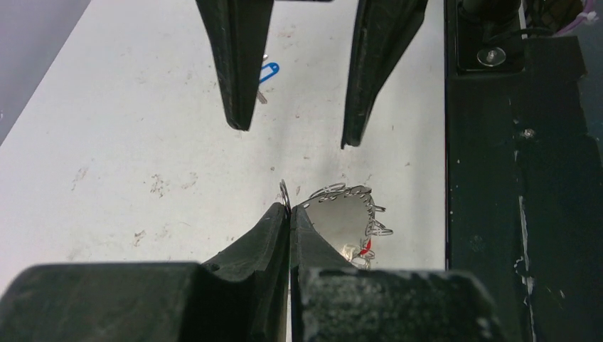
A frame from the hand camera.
the surface at (45, 246) observed depth: 41.0 centimetres.
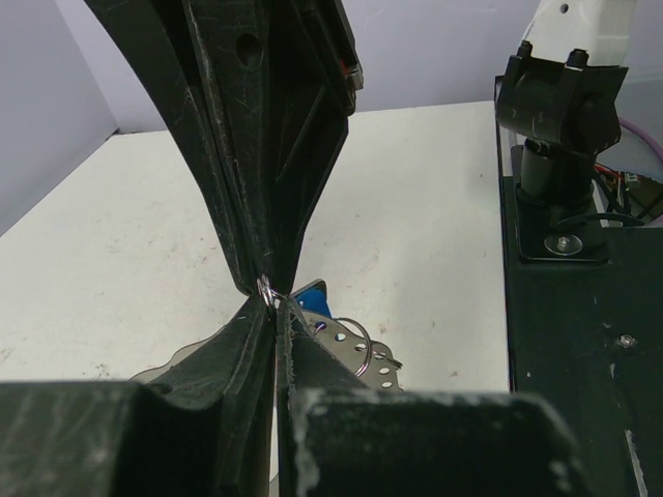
the surface at (576, 201) observed depth: 45.2 centimetres.
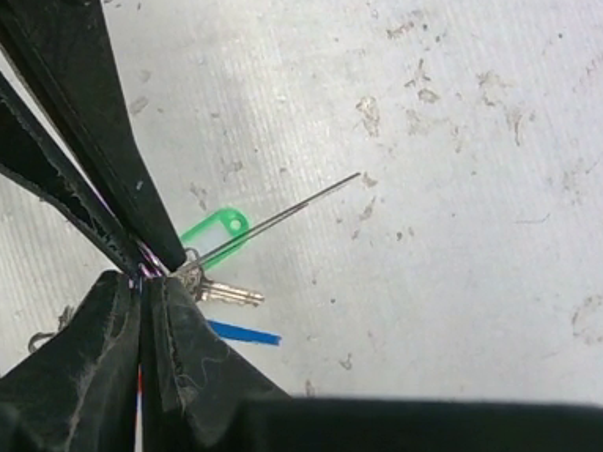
the surface at (344, 336) observed depth: 36.9 centimetres.
